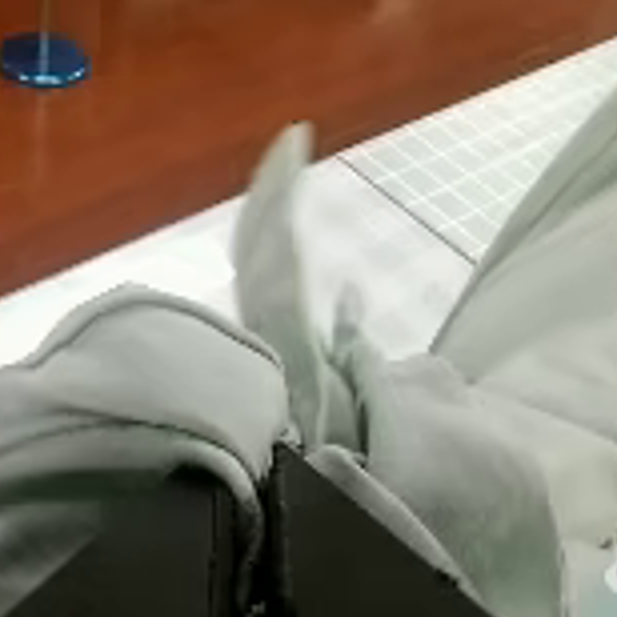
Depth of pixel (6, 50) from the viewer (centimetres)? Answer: Estimated at 115.7 centimetres.
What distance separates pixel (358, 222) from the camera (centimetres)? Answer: Maybe 108.7 centimetres.
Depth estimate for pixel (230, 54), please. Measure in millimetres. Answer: Around 1279 millimetres.
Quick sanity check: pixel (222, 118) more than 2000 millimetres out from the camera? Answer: No
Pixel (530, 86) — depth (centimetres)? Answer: Its depth is about 138.4 centimetres.
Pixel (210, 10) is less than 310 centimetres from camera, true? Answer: Yes
